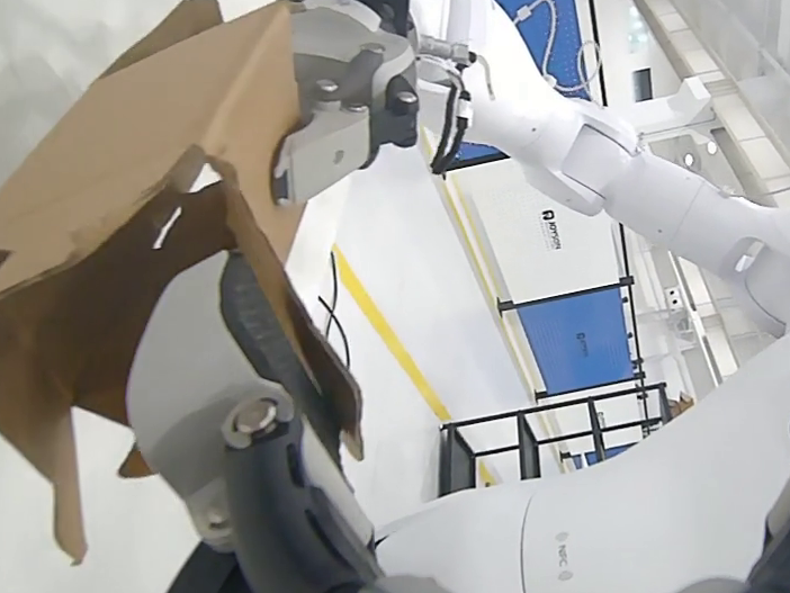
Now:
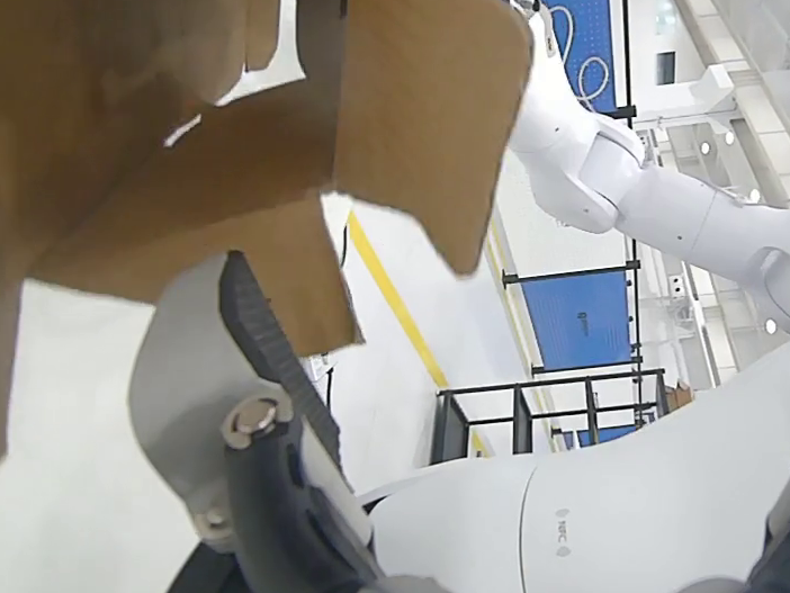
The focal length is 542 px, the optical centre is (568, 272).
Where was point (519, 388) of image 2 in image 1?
[522, 415]
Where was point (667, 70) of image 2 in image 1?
[644, 87]
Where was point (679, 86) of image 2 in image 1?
[657, 101]
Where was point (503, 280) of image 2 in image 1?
[498, 308]
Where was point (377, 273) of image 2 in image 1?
[370, 312]
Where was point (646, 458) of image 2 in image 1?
[646, 468]
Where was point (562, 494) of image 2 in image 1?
[562, 514]
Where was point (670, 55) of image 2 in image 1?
[645, 72]
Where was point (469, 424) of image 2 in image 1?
[475, 456]
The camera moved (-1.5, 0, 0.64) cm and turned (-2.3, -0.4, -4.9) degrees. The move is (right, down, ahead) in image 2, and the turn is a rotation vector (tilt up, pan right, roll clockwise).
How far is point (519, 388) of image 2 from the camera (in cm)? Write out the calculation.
Same point in image 1: (522, 415)
Lens distortion: small
Corrected for the turn = (522, 415) rotated by (2.3, 0.4, 4.9) degrees = (515, 388)
Disparity in x = 515 - 519 = -4 px, too small to triangulate
Depth by eye ≈ 259.8 cm
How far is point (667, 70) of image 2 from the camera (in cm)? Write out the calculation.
Same point in image 1: (644, 87)
Lens distortion: small
Corrected for the turn = (644, 87) rotated by (2.3, 0.4, 4.9) degrees = (666, 70)
Disparity in x = 666 - 667 = -1 px, too small to triangulate
Depth by eye ≈ 635.5 cm
